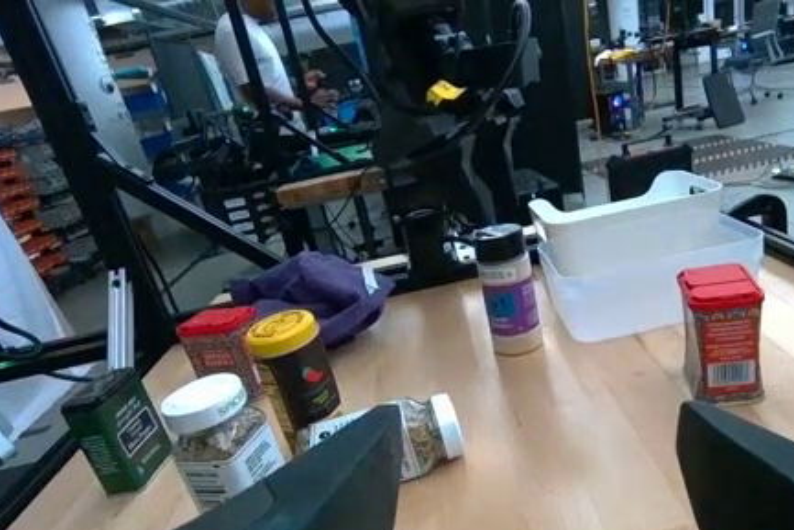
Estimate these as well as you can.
[INFO] object length the red cube at (717, 331): 98 mm
[INFO] closer: the dark-lidded jar at (508, 285) or the red cube at (717, 331): the red cube
[INFO] longest side of the dark-lidded jar at (508, 285): 119 mm
[INFO] grip width for the dark-lidded jar at (508, 285): 48 mm
[INFO] point-to-point distance the red cube at (717, 331)–the dark-lidded jar at (508, 285): 192 mm
